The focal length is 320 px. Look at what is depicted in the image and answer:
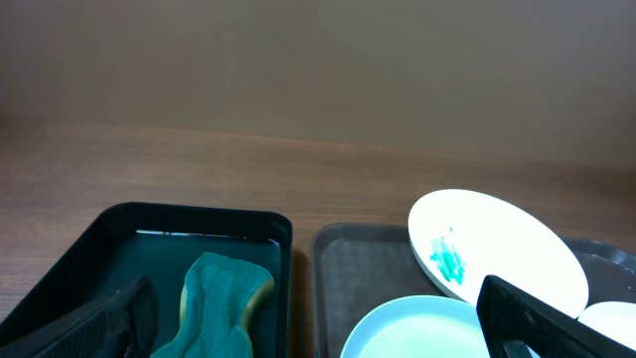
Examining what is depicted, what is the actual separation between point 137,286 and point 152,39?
53.9 cm

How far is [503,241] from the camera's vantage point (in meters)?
0.385

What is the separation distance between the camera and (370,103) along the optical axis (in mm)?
585

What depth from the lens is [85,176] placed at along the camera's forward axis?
425mm

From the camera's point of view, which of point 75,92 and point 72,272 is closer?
point 72,272

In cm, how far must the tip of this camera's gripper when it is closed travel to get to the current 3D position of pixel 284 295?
19.5

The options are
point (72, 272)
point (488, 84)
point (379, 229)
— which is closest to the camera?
point (72, 272)

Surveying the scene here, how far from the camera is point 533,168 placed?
0.634 meters

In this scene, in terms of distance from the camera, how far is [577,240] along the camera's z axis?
1.335ft

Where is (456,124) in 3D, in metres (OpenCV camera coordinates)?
(0.264, -0.106, 0.615)

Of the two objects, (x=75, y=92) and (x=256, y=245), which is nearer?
(x=256, y=245)

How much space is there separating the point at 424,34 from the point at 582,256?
39.1 centimetres

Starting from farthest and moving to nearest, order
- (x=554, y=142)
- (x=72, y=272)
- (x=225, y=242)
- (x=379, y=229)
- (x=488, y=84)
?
1. (x=554, y=142)
2. (x=488, y=84)
3. (x=379, y=229)
4. (x=225, y=242)
5. (x=72, y=272)

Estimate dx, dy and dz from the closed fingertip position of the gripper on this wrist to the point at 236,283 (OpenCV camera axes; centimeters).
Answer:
(-6.8, 5.3, 17.3)

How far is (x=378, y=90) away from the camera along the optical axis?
574 mm

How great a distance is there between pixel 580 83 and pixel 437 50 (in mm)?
286

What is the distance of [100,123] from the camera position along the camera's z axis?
1.860ft

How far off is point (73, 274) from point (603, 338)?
0.334 m

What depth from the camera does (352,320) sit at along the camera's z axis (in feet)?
0.930

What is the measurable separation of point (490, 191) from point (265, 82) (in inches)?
16.51

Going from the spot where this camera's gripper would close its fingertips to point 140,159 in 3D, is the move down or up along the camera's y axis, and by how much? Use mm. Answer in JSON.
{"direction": "up", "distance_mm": 65}

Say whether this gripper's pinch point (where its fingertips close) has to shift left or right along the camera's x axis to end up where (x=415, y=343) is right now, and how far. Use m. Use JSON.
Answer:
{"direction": "right", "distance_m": 0.082}

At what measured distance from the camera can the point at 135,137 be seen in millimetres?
539

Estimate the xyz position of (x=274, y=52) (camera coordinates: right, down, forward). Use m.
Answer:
(-0.072, -0.211, 0.531)

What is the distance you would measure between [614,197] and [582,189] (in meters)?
0.050

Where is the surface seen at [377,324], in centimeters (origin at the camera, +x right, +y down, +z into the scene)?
(4.9, 12.0, 26.8)

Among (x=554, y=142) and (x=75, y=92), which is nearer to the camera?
(x=75, y=92)
